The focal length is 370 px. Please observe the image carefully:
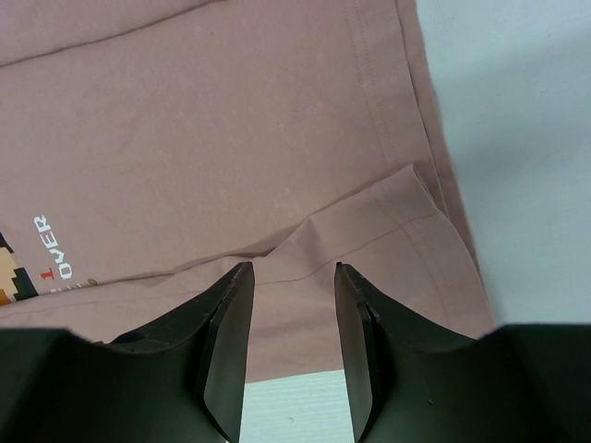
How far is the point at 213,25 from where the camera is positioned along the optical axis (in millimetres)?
215

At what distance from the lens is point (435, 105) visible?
0.663 ft

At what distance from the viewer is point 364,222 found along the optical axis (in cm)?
22.7

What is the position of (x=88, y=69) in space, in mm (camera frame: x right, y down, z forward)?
(-136, -100, 240)

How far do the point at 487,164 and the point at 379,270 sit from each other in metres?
0.09

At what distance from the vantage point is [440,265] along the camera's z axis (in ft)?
0.73

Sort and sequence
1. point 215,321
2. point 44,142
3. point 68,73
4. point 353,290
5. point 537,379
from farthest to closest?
1. point 44,142
2. point 68,73
3. point 353,290
4. point 215,321
5. point 537,379

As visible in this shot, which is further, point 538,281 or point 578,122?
point 538,281

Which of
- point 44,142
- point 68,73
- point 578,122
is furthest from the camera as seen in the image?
point 44,142

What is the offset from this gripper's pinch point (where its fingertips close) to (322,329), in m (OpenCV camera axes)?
(0.022, 0.057, 0.111)

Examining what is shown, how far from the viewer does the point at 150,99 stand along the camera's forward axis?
23.7cm

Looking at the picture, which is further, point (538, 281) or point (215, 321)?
point (538, 281)

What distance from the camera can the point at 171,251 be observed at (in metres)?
0.27

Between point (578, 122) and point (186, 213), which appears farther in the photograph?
point (186, 213)

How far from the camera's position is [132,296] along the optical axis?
11.31 inches

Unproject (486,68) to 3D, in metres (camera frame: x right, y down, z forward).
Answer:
(0.103, -0.081, 0.192)

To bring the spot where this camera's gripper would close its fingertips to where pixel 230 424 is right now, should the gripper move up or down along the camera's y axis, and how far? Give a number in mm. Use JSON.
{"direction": "down", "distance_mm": 35}

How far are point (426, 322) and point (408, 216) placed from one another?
0.14 metres

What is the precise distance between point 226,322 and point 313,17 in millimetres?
180

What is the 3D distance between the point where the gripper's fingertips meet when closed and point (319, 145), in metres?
0.10

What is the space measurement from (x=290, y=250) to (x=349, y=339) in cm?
14.2

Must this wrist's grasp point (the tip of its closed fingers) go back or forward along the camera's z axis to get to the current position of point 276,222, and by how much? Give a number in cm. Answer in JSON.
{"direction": "forward", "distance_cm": 9.4}

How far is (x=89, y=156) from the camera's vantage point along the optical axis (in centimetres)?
25.9

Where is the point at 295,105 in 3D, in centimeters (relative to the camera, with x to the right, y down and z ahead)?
(0.2, -6.9, 21.8)

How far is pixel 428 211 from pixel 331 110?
8.3 centimetres

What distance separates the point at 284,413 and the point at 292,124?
8.91 inches

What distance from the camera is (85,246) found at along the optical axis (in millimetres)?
284
